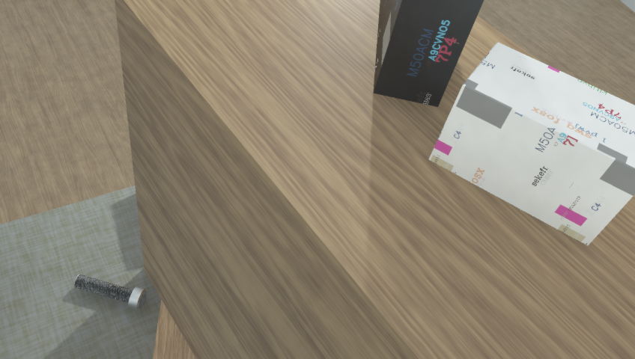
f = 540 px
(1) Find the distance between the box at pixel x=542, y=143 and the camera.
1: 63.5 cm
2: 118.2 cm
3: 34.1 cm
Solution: 3
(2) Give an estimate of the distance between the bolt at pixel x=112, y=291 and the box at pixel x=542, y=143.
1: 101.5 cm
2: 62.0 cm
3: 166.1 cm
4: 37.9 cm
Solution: 2
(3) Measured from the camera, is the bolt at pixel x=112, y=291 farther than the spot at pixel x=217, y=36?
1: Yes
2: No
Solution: 1
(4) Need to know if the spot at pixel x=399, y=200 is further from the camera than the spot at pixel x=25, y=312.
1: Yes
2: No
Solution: 2
